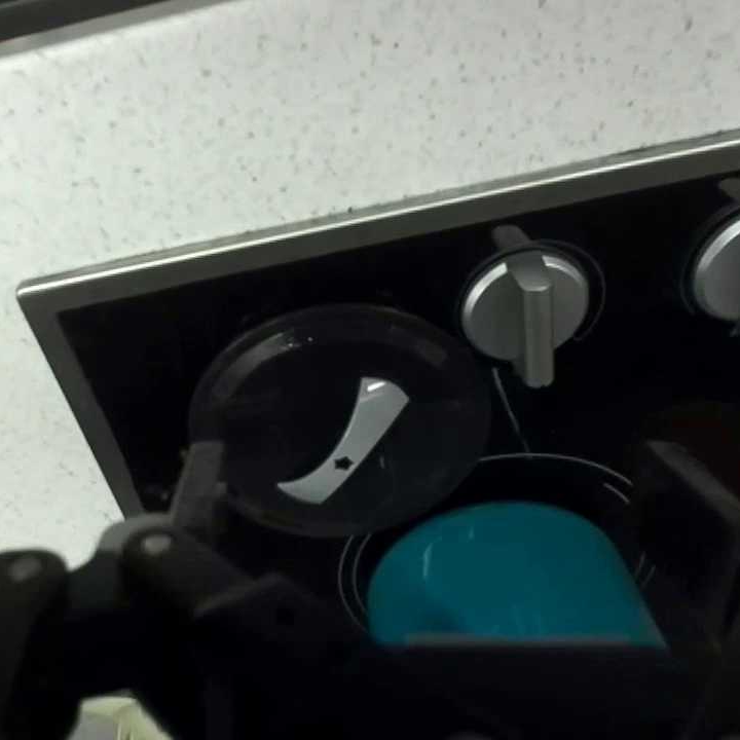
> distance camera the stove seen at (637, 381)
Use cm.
27.5 cm
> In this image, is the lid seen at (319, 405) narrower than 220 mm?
yes
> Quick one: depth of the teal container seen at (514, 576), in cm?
27.6 cm
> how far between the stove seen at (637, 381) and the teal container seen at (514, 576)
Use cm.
8.4 cm
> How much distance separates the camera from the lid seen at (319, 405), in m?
0.273 m
